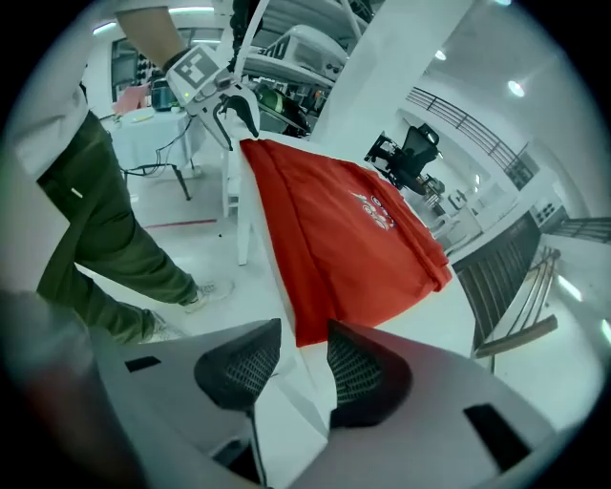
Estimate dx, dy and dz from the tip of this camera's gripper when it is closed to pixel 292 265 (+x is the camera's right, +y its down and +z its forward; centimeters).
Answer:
(-0.6, -3.8, 3.5)

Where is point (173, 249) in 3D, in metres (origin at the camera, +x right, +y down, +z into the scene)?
(-0.857, -0.001, 0.743)

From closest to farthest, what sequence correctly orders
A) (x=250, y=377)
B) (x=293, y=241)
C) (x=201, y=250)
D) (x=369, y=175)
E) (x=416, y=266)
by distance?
(x=250, y=377), (x=293, y=241), (x=416, y=266), (x=369, y=175), (x=201, y=250)

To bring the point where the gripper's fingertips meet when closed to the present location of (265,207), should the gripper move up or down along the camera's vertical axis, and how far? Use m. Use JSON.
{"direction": "up", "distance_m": 0.105}

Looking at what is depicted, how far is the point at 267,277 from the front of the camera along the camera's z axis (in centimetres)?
91.9

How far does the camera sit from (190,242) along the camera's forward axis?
81.9 centimetres

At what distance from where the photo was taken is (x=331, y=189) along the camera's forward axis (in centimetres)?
25.2

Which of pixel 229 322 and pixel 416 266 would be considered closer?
pixel 416 266

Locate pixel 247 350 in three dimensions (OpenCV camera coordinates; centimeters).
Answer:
(-3.2, 5.7, 6.8)

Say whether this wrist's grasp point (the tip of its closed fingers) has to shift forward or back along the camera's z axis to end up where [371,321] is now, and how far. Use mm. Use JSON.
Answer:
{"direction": "forward", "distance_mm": 32}

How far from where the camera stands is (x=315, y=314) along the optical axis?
121 millimetres

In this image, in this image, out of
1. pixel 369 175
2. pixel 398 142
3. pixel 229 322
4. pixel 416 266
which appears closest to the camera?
pixel 416 266

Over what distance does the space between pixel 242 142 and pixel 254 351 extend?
33.1 cm

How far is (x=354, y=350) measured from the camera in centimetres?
7.3

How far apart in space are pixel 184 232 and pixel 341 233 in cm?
110.1

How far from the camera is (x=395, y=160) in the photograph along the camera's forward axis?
1.515m

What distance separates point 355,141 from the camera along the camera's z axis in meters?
0.608

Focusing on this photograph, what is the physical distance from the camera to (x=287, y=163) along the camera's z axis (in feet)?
0.752

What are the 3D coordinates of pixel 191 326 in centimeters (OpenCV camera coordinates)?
(-60.6, 40.6, 59.5)

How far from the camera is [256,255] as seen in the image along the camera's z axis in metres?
0.969

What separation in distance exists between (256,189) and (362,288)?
188 mm

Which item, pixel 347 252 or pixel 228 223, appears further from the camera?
pixel 228 223

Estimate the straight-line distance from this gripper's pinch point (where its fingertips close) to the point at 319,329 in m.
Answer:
0.027

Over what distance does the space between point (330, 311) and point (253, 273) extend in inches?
33.55

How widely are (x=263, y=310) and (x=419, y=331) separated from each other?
31.10 inches

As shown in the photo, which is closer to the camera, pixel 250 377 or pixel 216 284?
pixel 250 377

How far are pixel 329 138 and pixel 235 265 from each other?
35.70 inches
